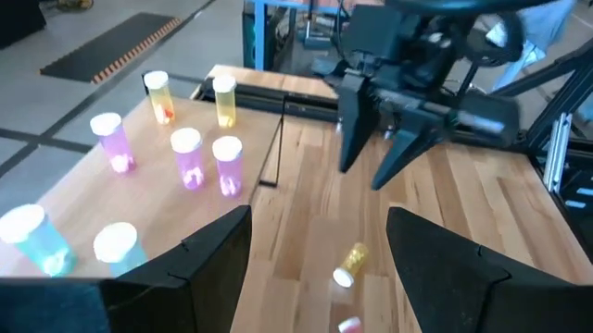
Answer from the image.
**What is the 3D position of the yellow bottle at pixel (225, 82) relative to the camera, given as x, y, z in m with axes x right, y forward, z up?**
(-0.087, 0.357, 0.103)

